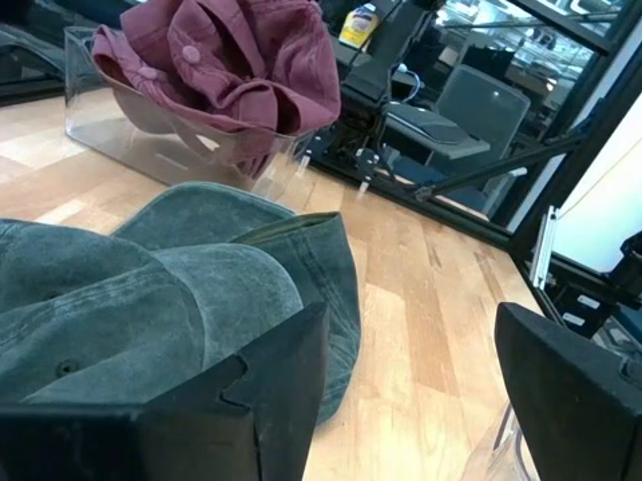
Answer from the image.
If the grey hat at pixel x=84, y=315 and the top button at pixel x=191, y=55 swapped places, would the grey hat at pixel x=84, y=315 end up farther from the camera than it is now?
yes
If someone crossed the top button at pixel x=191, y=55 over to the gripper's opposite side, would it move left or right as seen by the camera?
right
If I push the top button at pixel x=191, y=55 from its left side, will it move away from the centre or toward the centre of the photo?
toward the centre
